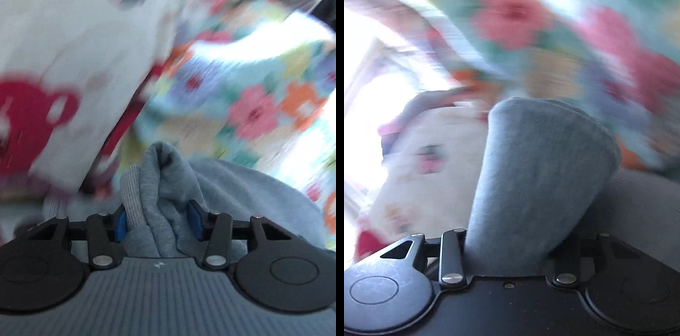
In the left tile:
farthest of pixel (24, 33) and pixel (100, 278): pixel (24, 33)
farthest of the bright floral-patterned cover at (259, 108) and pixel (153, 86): the bright floral-patterned cover at (259, 108)
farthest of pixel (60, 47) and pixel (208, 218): pixel (60, 47)
